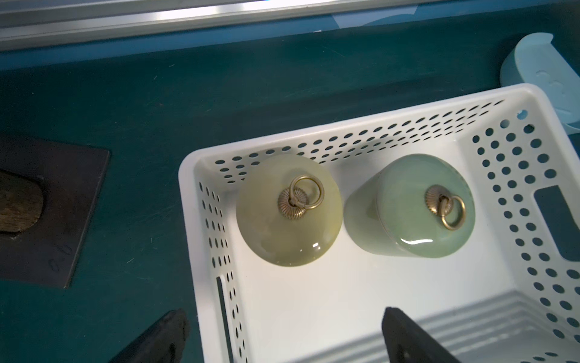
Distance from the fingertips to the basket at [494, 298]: 28 centimetres.
